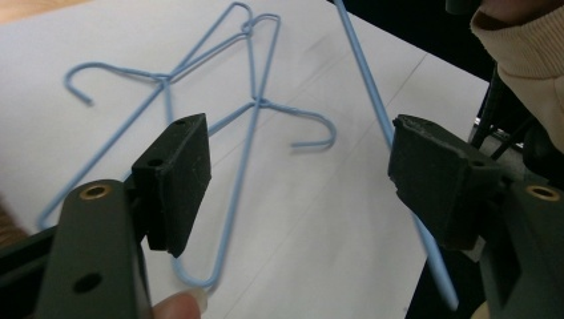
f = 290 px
[request] Depth reading at the spot at (182,110) (inches)?
[reply] 11.8
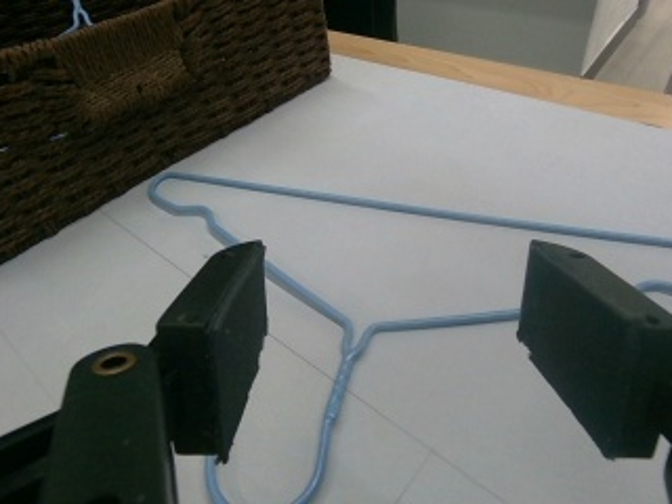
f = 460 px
[request] Depth reading at the spot at (301,173) (inches)?
[reply] 13.4
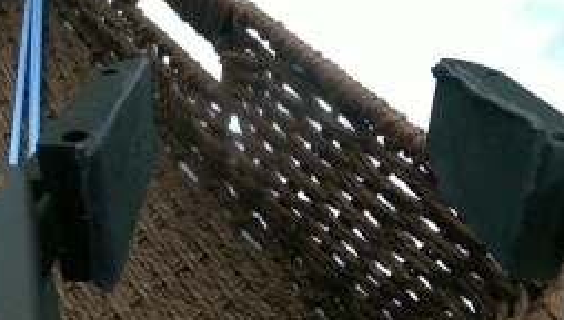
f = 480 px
[request] Depth reading at the spot at (36,18) (inches)?
[reply] 12.3
